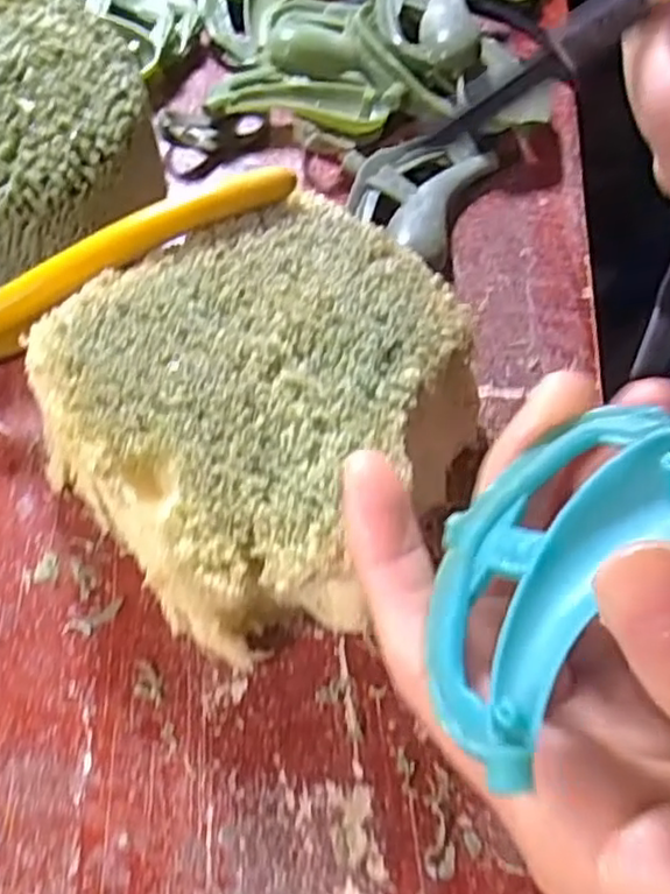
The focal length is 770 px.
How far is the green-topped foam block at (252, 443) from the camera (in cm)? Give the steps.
Edge pixels: (80, 288), (366, 632)
Actual size ≈ 11.7 cm
Apparent size = √((366 - 80)² + (632 - 288)²) = 447 px
Depth = focal length · actual size / apparent size = 770 · 11.7 / 447 = 20.2 cm
